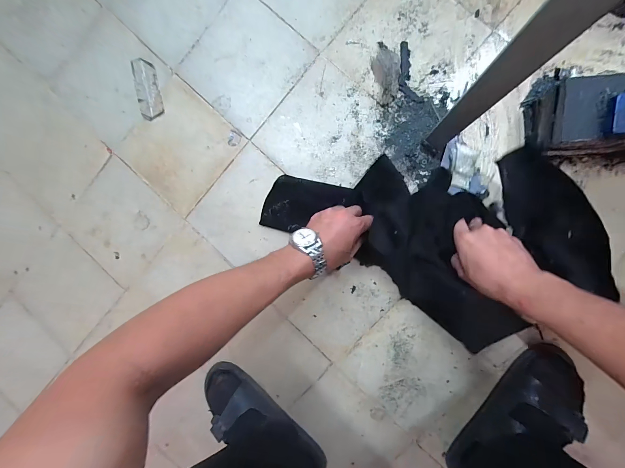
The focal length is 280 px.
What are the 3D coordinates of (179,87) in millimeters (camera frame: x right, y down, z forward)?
(-254, -280, 534)

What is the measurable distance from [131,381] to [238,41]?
0.549m

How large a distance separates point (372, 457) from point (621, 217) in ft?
1.975

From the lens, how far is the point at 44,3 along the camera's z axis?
21.38 inches

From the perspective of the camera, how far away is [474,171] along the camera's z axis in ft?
1.532

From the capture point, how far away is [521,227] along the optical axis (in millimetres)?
448

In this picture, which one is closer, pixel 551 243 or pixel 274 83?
pixel 551 243

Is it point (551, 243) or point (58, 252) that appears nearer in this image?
point (551, 243)

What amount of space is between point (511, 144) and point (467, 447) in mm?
525

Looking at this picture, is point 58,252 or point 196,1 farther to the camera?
point 58,252

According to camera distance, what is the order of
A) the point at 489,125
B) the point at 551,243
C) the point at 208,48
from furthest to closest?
1. the point at 208,48
2. the point at 489,125
3. the point at 551,243

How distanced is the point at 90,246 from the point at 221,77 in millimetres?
434

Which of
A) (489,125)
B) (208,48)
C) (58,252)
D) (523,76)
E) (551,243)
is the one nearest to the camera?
(523,76)

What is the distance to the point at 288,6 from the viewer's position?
0.497 m

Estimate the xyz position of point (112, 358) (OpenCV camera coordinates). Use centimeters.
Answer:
(-15.9, 9.9, 22.2)

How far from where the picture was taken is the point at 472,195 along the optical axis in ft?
1.548

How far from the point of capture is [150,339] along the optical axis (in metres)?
0.239

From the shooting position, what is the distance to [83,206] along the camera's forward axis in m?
0.567

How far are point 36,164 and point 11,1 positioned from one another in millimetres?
315

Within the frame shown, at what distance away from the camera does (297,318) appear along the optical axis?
53.8 centimetres

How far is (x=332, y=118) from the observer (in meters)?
0.502

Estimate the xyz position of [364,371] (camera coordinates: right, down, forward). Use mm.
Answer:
(98, 257, 522)

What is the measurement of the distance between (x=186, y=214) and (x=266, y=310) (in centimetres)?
24.7
